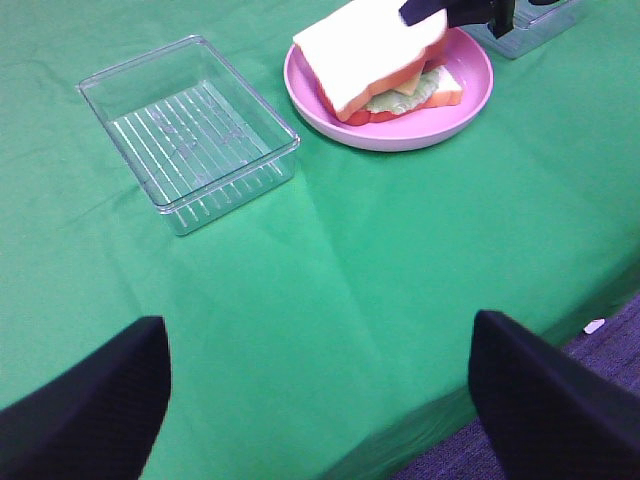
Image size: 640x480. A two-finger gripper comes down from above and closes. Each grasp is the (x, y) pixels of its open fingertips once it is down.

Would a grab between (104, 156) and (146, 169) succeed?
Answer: No

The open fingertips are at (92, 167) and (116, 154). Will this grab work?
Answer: No

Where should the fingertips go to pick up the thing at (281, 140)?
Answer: [[102, 173], [148, 152]]

